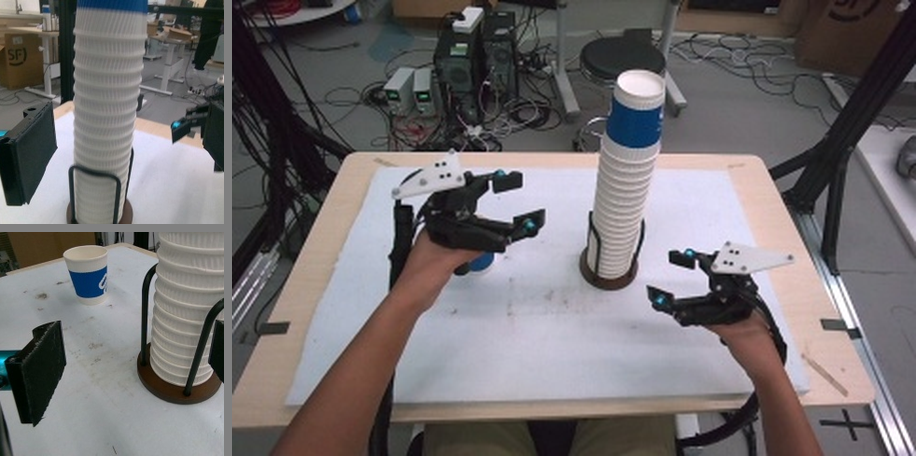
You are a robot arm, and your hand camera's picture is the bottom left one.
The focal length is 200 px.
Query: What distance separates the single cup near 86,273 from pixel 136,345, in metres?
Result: 0.155 metres
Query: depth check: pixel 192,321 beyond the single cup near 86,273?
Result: No
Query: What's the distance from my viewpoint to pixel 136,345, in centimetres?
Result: 30.3 centimetres
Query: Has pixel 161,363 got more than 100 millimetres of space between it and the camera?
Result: Yes
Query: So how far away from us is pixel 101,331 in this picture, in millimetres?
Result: 335 millimetres
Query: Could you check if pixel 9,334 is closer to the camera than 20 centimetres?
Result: No
